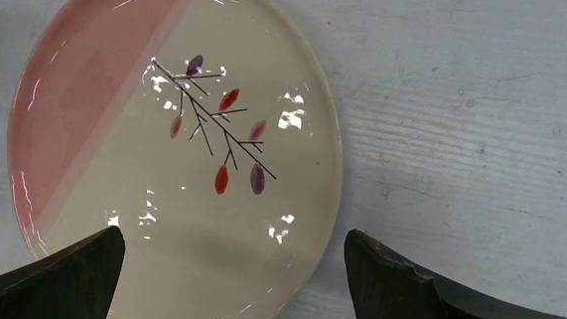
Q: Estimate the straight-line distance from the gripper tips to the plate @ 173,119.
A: Roughly 91 mm.
